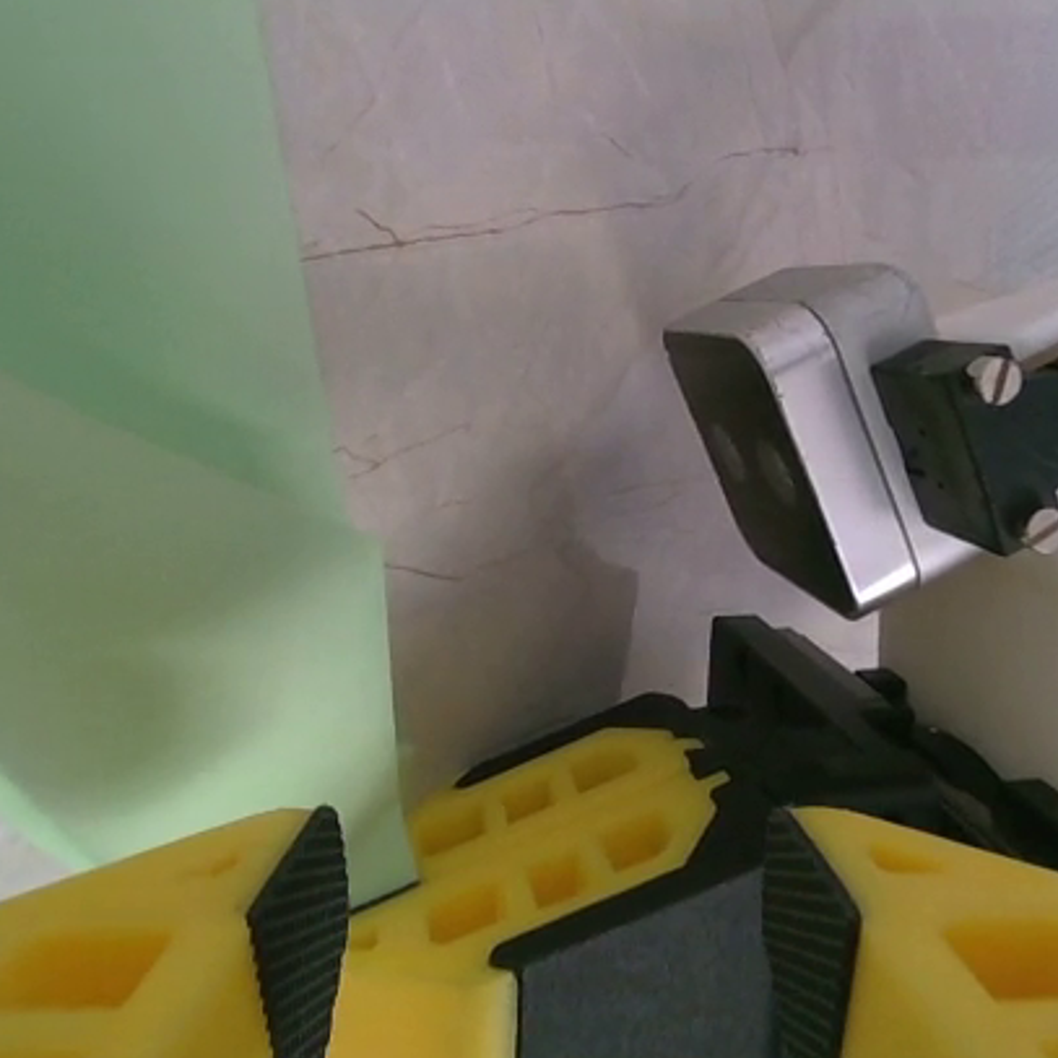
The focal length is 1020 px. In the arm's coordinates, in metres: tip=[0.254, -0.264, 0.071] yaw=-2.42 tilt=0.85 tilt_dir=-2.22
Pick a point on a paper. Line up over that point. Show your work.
Paper: at (35, 513)
Where the gripper would land: (225, 675)
Error right in the image ≈ -0.019 m
Error up in the image ≈ 0.027 m
Image right, in the arm's axes = (cos(yaw), sin(yaw)) = (cos(-2.42), sin(-2.42)) = (-0.751, -0.661)
Image up, in the arm's axes = (-sin(yaw), cos(yaw)) = (0.661, -0.751)
Move = error right × image right + error up × image up = -0.019 × (-0.751, -0.661) + 0.027 × (0.661, -0.751) = (0.032, -0.008) m
New position = tip + move = (0.254, -0.264) + (0.032, -0.008) = (0.286, -0.272) m
Length of the move = √(0.032² + (-0.008)²) = 0.033 m
Lined up before moving (within 0.02 m)? 0.033 ≥ 0.02, so no
